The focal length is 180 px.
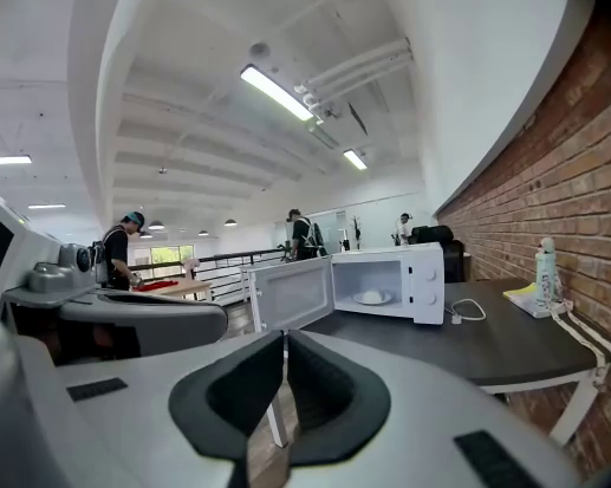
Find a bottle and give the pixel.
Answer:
(546,265)

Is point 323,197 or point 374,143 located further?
point 323,197

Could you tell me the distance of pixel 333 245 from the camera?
5665mm

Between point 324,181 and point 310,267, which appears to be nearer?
point 310,267

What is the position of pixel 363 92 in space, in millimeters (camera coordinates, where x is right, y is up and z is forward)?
(926, 2269, 2182)

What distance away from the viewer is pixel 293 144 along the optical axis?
3.900 metres

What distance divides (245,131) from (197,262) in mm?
2689

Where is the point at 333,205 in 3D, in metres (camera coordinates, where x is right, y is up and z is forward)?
(0.905, 1.228, 5.558)

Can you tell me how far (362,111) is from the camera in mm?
2624

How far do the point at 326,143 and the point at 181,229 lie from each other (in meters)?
5.123

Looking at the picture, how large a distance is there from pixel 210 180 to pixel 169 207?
1.924 meters

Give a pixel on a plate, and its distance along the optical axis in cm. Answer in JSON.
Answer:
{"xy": [374, 298], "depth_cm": 68.6}

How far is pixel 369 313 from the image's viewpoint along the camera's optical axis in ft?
2.298

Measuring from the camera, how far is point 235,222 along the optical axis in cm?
546.3

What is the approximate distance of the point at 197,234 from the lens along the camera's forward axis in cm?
524.8

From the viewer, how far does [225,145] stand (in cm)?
353.7

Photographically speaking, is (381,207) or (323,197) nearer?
(381,207)

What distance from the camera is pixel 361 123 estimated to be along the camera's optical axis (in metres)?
2.520

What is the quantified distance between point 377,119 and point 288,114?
5.399ft
